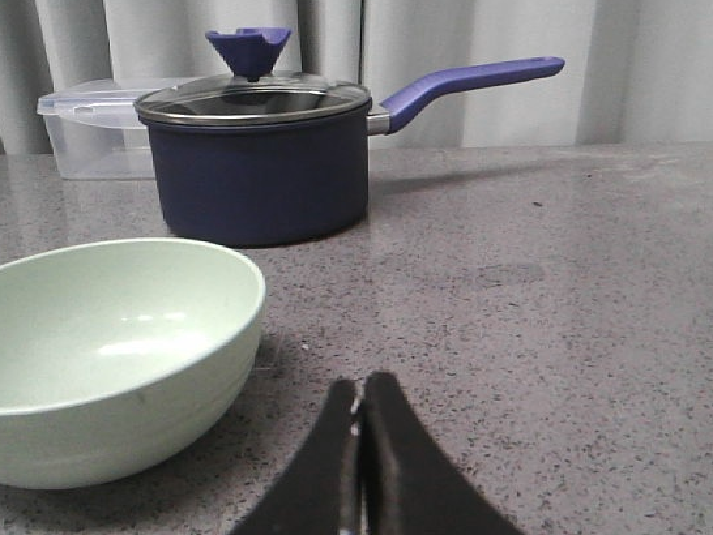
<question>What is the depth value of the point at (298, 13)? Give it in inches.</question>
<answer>25.8 inches</answer>
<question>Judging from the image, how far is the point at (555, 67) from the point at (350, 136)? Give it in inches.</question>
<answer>8.1 inches</answer>
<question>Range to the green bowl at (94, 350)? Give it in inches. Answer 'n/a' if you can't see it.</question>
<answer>11.9 inches</answer>
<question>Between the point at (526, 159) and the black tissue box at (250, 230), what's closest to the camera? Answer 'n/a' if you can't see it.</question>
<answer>n/a</answer>
